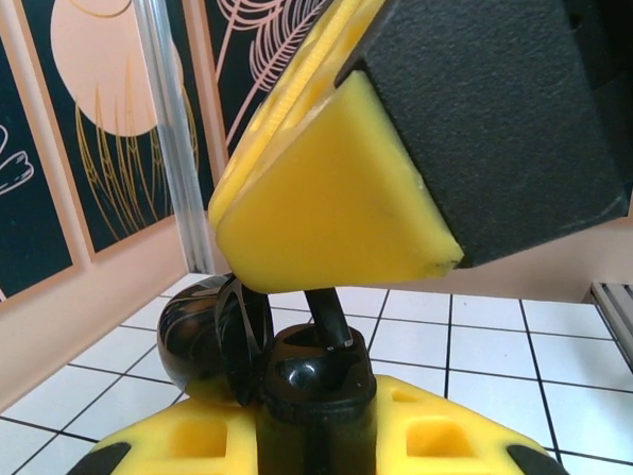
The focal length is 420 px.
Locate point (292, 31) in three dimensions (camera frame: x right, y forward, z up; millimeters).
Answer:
(-39, 684, 335)

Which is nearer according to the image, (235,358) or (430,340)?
(235,358)

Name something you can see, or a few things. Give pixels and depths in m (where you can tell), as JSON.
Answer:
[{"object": "grainy matt black housing", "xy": [506, 115], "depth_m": 0.059}, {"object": "charging case", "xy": [314, 386]}, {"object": "brushed metal post", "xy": [171, 115], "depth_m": 0.784}, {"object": "black earbud", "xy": [330, 309], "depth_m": 0.081}]

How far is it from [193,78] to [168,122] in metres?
0.095

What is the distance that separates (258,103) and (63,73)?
0.985 ft

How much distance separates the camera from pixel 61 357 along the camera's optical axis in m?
0.595

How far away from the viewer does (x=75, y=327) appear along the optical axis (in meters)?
0.621

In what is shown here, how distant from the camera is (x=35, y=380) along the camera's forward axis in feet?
1.797

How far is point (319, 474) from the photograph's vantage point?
0.060 meters

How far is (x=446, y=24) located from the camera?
54 millimetres

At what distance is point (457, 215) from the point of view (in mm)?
62

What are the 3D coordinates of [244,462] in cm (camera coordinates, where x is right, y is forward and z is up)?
(-1.0, 5.8, -3.2)

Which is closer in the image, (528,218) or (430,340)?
(528,218)

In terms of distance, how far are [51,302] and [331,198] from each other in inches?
25.59

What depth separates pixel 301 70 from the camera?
90 millimetres

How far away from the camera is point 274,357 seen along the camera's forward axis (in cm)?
7.4

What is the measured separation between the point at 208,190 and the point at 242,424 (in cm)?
81.3

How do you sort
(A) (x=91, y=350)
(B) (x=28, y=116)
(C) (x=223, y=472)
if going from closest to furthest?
(C) (x=223, y=472), (B) (x=28, y=116), (A) (x=91, y=350)
